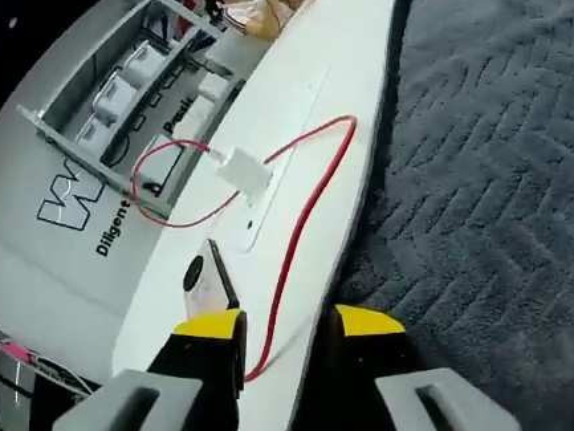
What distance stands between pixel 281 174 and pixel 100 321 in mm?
2321

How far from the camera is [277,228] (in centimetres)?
23.2

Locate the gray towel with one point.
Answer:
(530, 146)

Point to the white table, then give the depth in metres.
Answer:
(305, 120), 0.253 metres

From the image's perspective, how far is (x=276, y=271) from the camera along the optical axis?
0.212 meters

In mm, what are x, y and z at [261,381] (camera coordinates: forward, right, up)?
(178, -18, -121)

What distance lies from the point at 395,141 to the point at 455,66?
0.188ft

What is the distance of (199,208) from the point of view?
473mm

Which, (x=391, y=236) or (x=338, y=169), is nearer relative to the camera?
(x=391, y=236)

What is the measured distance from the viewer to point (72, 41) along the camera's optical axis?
148.0cm

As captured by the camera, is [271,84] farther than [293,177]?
Yes

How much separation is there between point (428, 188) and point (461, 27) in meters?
0.107

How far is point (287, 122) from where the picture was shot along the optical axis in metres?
0.287

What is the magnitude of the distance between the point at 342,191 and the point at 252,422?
18.2 centimetres

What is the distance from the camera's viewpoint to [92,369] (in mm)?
1672

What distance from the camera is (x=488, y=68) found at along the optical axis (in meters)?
0.099

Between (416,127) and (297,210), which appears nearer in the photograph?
(416,127)

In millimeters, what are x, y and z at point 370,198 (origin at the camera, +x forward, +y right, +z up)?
(150, 46, 9)

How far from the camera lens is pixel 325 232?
0.181 meters
